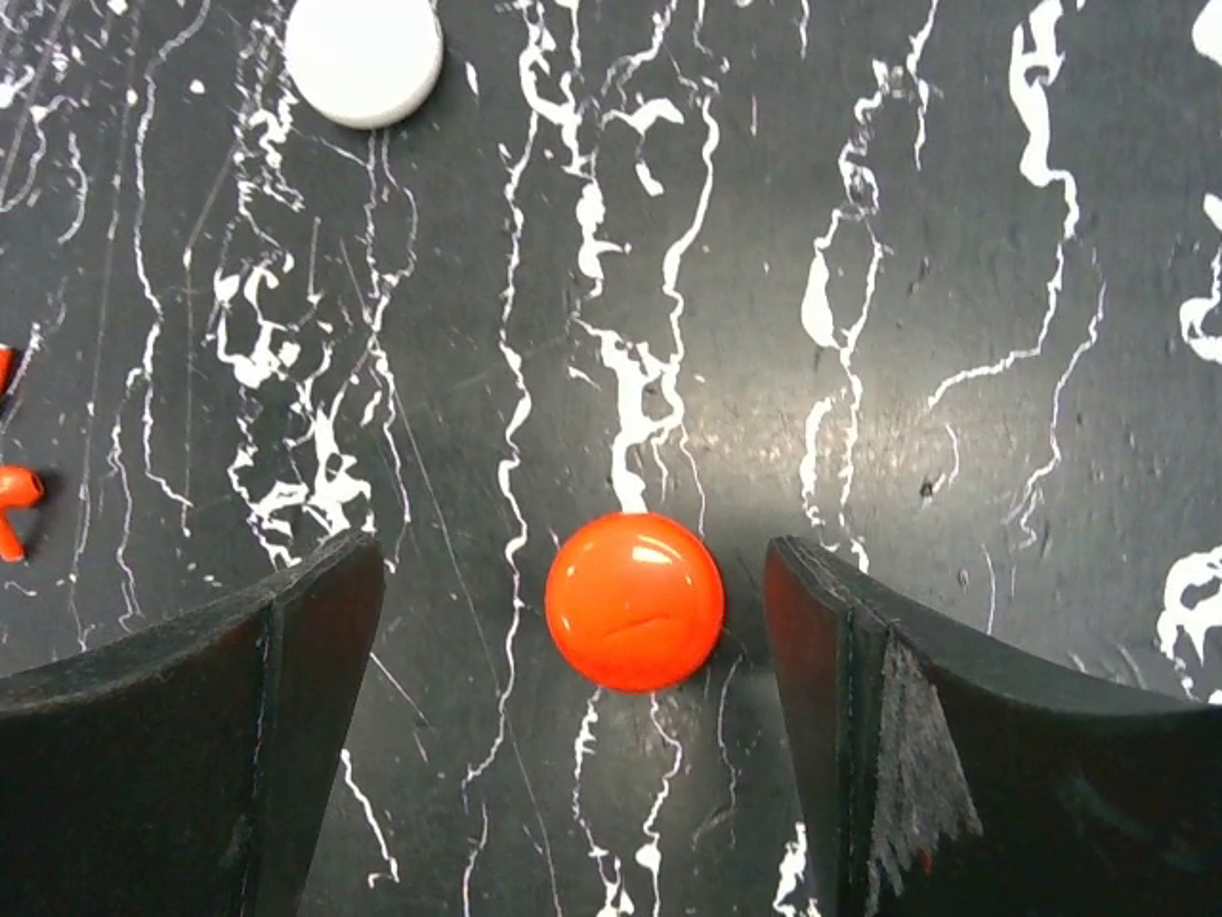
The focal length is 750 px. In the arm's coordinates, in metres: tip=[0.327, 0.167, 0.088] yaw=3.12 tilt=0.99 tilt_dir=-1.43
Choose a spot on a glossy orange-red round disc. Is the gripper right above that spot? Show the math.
Glossy orange-red round disc: pixel (634, 600)
Spot straight below the gripper: (625, 545)
Offset right in the image ≈ 0.002 m
Offset up in the image ≈ -0.014 m
Image right, in the arm's axes = (cos(yaw), sin(yaw)) = (cos(3.12), sin(3.12)) = (-1.000, 0.022)
Image up, in the arm's axes = (-sin(yaw), cos(yaw)) = (-0.022, -1.000)
Move = offset right × image right + offset up × image up = 0.002 × (-1.000, 0.022) + (-0.014) × (-0.022, -1.000) = (-0.002, 0.014) m
Target = tip + move = (0.327, 0.167) + (-0.002, 0.014) = (0.325, 0.181) m
Length of the move = √((-0.002)² + 0.014²) = 0.014 m
Lined up (within 0.02 m)? 0.014 < 0.02, so yes
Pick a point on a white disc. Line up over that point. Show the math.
White disc: pixel (363, 58)
Spot straight below the gripper: (625, 545)
Offset right in the image ≈ -0.082 m
Offset up in the image ≈ 0.151 m
Image right, in the arm's axes = (cos(yaw), sin(yaw)) = (cos(3.12), sin(3.12)) = (-1.000, 0.022)
Image up, in the arm's axes = (-sin(yaw), cos(yaw)) = (-0.022, -1.000)
Move = offset right × image right + offset up × image up = -0.082 × (-1.000, 0.022) + 0.151 × (-0.022, -1.000) = (0.079, -0.153) m
Target = tip + move = (0.327, 0.167) + (0.079, -0.153) = (0.406, 0.014) m
Length of the move = √(0.079² + (-0.153)²) = 0.172 m
Already lined up (within 0.02 m)? 0.172 ≥ 0.02, so no
